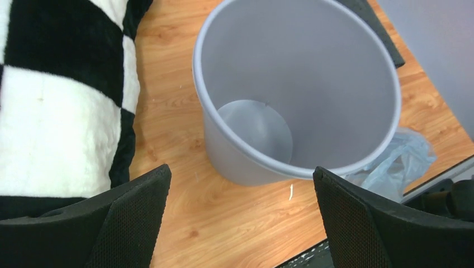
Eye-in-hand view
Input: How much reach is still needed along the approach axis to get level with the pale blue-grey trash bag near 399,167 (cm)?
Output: 18.0cm
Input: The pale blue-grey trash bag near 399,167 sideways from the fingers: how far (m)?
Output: 0.309m to the right
